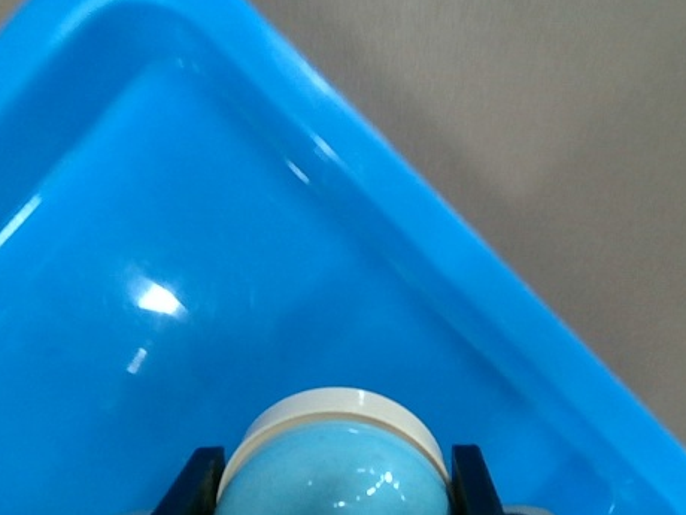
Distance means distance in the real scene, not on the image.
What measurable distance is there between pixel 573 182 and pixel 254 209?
0.345 feet

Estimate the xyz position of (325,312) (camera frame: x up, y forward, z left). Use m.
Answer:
(-0.018, 0.193, 0.005)

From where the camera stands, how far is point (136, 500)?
0.206 meters

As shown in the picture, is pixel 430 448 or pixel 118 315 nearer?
pixel 430 448

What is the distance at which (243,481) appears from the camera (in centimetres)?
12.6

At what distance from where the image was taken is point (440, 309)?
0.623 feet

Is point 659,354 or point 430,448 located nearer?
point 430,448

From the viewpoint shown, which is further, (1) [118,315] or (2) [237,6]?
(1) [118,315]

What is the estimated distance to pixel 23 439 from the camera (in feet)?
0.673

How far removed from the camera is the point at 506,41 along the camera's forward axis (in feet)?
0.597

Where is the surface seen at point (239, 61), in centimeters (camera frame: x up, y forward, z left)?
(5.3, 15.7, 2.8)

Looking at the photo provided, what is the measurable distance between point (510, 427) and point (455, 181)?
0.086 meters

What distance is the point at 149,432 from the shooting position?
0.663ft

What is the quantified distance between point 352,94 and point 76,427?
14.7 centimetres

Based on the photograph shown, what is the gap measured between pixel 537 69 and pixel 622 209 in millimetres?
54

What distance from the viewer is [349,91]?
0.615ft

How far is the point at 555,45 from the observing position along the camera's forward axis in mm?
181
